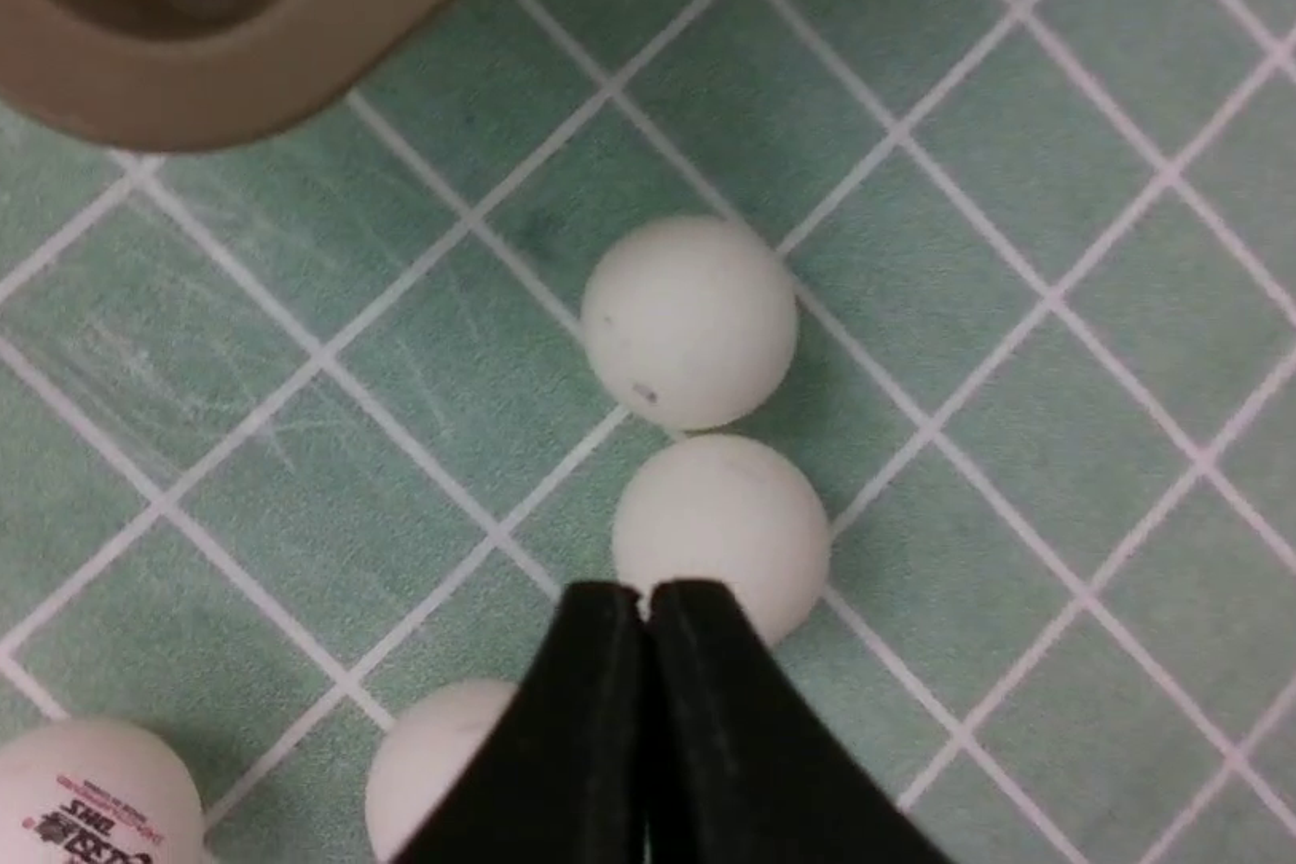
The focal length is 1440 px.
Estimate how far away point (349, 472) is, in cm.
27.4
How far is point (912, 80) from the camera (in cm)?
30.3
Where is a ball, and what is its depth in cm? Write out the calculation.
Position in the image: (692, 292)
Edge pixels: (582, 323), (797, 323)
Apparent size = 797 − 582 = 215 px
Actual size ≈ 3.9 cm
Distance = focal length × actual size / apparent size = 1440 × 3.9 / 215 = 26.1 cm
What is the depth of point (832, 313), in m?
0.296
